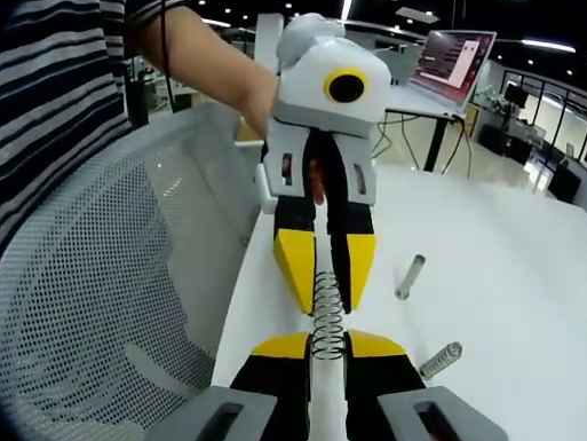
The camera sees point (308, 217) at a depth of 6 inches.
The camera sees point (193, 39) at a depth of 8 inches.
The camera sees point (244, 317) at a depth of 9 inches.
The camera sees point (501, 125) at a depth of 124 inches.
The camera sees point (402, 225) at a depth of 14 inches.
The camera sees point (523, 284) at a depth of 9 inches.
